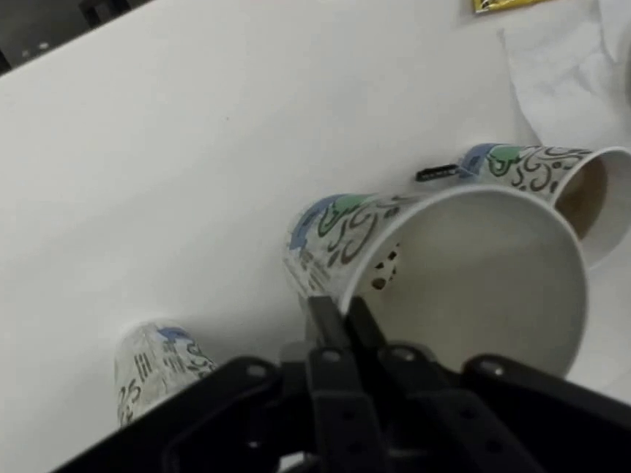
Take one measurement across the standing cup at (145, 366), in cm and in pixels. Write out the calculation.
Actual size ≈ 6.0 cm
Endpoints: (115, 386), (192, 338)
Size in the image = √((192 - 115)² + (386 - 338)²) = 91 px
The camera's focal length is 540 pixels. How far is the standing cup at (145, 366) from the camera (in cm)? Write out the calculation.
Distance = focal length · actual size / size in the image = 540 · 6.0 / 91 = 35.6 cm
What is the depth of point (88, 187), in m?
0.342
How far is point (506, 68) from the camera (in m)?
0.421
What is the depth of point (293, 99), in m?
0.369
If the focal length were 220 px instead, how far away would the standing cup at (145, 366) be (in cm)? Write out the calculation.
Distance = focal length · actual size / size in the image = 220 · 6.0 / 91 = 14.5 cm
